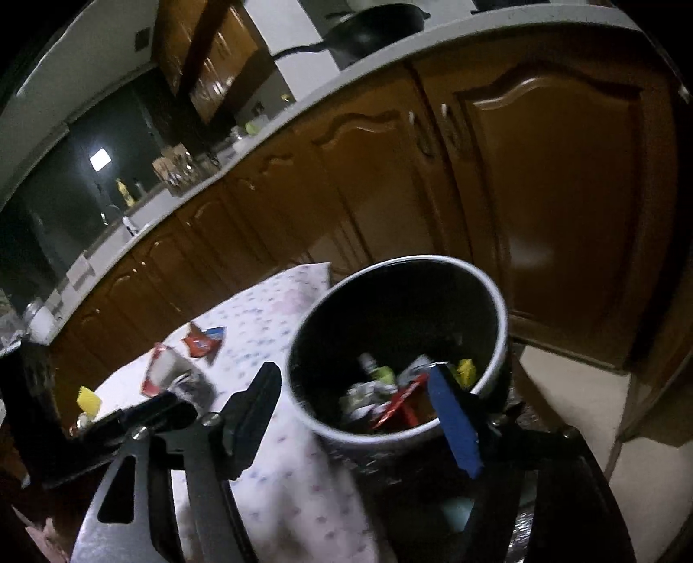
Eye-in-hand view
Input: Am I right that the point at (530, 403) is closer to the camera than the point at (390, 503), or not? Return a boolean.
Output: false
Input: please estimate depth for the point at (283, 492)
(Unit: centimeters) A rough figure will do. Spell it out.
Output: sixteen centimetres
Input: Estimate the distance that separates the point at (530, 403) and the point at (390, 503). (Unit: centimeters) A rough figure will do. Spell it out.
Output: thirty-four centimetres
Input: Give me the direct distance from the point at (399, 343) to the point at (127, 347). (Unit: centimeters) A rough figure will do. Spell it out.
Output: one hundred fifty-seven centimetres
